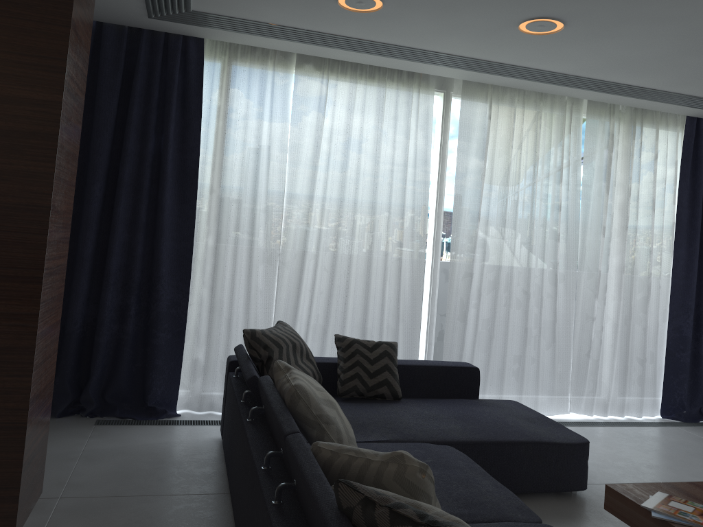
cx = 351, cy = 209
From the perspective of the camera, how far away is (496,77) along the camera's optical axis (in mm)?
4482

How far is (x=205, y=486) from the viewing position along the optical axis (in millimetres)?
2966

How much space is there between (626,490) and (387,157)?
2763 mm

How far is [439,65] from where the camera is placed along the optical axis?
14.1 ft

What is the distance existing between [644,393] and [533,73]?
285cm

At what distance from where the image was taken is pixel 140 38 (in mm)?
4081

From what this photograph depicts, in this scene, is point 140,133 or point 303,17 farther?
point 140,133

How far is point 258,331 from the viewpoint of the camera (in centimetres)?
324

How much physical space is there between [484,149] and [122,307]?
2.83 m

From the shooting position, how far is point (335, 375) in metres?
3.73

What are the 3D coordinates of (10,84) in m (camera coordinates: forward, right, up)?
(2.37, -1.33, 0.49)

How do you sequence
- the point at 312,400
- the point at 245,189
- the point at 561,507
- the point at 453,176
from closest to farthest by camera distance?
the point at 312,400 < the point at 561,507 < the point at 245,189 < the point at 453,176

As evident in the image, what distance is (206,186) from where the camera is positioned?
4231mm

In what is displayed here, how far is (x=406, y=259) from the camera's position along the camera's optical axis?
4.59 metres

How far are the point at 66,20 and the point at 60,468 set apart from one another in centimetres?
217

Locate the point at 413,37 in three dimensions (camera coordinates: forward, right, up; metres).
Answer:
(3.78, 0.39, 1.07)

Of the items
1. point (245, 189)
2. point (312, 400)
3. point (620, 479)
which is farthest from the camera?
point (245, 189)

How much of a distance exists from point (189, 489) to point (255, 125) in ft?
7.87

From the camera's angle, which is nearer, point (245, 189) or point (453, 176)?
point (245, 189)

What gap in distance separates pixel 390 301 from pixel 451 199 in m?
0.98

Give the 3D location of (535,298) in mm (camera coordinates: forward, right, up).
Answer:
(4802, 1454, -703)

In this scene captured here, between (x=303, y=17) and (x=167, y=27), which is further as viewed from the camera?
(x=167, y=27)

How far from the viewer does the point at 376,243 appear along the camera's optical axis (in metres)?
4.54
